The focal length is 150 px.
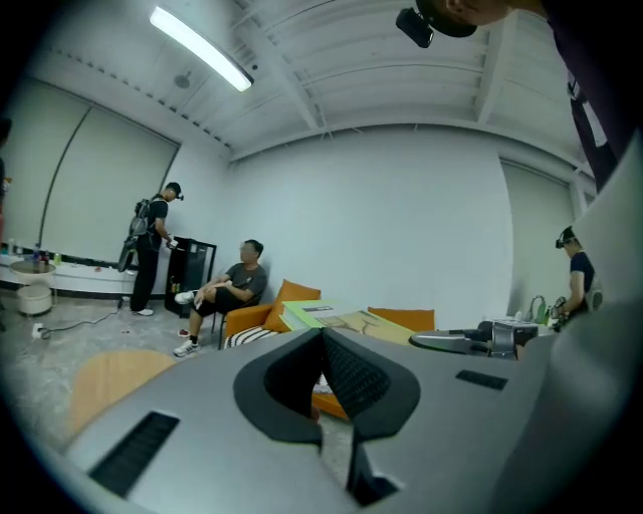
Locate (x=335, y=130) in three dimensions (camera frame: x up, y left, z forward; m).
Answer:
(1.604, -0.179, 1.645)

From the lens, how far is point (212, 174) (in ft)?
7.62

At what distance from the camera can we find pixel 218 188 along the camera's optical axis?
2.49 metres

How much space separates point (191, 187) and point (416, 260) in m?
3.42

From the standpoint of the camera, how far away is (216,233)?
2524 mm

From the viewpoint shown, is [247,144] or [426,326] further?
[247,144]

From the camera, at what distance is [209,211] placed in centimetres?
242.2

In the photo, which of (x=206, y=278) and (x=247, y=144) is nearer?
(x=206, y=278)

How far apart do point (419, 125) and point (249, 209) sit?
8.593ft

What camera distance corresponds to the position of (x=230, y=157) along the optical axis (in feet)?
8.36

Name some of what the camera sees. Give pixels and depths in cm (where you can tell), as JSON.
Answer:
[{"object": "book", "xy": [328, 317]}, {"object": "sofa", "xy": [292, 291], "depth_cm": 149.2}, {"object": "seated person", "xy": [237, 287]}]

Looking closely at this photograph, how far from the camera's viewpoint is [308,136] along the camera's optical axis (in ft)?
5.98

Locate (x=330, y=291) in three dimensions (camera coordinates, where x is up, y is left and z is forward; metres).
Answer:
(-0.386, -0.089, 1.512)

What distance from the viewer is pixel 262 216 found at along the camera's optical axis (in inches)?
80.84

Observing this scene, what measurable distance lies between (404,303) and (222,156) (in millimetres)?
3783

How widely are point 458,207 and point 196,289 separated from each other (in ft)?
10.64

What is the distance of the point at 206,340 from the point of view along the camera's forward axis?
1.32m

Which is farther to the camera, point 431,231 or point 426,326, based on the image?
point 431,231
